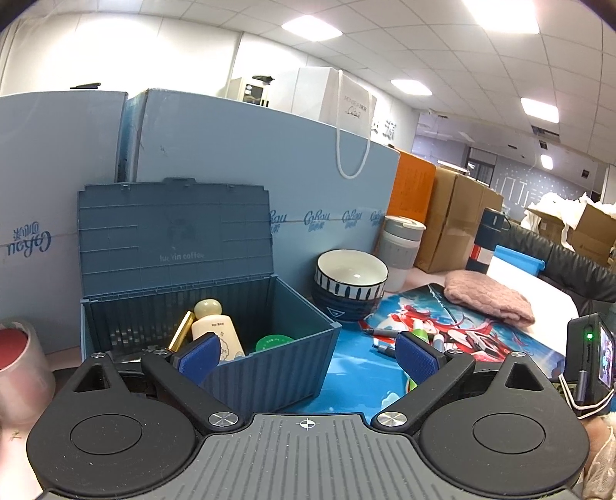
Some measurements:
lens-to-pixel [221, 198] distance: 0.276m
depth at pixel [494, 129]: 4.316m
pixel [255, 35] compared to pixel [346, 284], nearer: pixel [346, 284]
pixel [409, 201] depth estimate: 0.642m
